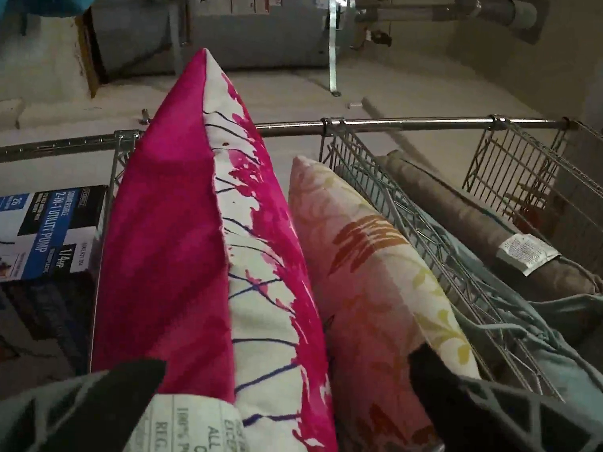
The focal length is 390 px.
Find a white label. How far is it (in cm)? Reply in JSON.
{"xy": [527, 253], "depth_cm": 45.7}
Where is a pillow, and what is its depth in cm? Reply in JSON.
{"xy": [381, 302], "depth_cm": 27.1}
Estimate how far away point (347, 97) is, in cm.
210.8
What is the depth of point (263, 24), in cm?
197.6
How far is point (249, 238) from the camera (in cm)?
25.4
